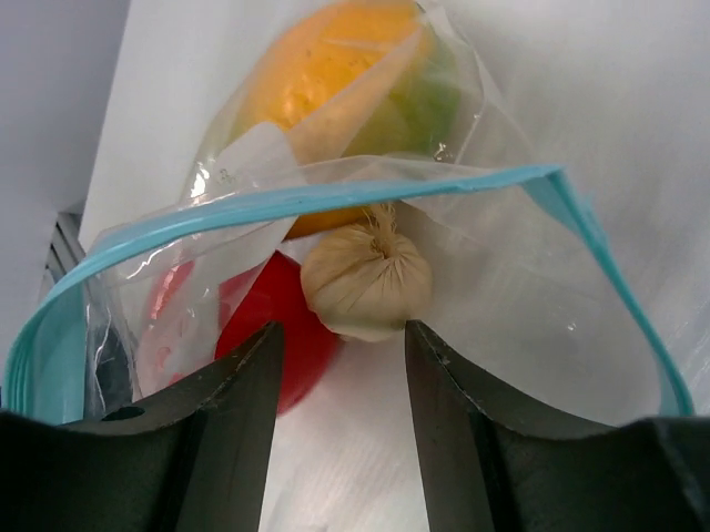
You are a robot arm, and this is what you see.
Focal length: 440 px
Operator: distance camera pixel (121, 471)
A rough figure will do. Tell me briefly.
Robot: It's 48 millimeters away.
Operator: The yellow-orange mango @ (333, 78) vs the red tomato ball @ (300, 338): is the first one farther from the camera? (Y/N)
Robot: N
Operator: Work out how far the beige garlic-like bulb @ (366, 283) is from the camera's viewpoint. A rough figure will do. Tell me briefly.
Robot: Maybe 140 millimeters.
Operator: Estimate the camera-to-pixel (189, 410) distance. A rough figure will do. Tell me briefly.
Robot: 74 millimeters, roughly.
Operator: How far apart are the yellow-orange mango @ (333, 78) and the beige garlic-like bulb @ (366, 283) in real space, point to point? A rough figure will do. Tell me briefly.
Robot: It's about 63 millimeters.
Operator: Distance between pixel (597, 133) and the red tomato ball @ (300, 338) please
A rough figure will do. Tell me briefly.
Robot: Best guess: 117 millimeters.
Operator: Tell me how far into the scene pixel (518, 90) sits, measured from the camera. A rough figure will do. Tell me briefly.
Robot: The depth is 144 millimeters.
